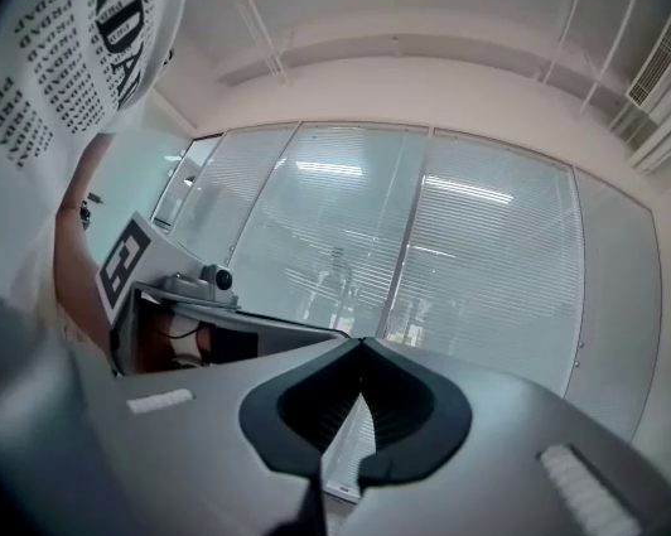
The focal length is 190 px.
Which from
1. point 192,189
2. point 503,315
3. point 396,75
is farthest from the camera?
point 192,189

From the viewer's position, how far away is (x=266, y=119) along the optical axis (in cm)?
132.3

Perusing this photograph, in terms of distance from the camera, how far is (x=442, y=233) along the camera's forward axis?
81.7cm

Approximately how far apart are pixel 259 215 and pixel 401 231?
2.996ft

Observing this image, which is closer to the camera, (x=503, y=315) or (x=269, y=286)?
(x=503, y=315)

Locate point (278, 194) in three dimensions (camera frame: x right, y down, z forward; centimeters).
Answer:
(-38.3, -46.8, 117.1)

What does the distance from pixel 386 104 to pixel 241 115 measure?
4.727 ft

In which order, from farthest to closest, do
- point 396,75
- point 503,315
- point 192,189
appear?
point 192,189
point 396,75
point 503,315

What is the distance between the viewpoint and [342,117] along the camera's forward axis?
1075 millimetres

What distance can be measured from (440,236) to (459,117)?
81.6 centimetres

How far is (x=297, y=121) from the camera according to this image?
1191 mm

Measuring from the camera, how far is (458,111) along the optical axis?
0.806 meters

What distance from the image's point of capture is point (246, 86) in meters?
1.538

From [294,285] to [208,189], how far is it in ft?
4.079

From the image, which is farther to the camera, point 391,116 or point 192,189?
point 192,189

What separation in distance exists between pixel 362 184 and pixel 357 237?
1.008 feet

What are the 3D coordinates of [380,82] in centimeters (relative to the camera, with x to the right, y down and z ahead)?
(29.4, -136.9, 99.8)

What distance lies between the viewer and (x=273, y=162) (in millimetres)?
1222

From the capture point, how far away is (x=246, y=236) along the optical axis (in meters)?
1.226

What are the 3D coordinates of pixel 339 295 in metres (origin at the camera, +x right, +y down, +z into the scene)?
(0.021, 0.142, 0.972)

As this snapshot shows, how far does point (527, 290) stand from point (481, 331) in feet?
1.035

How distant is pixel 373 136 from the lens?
0.983m

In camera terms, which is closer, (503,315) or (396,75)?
(503,315)
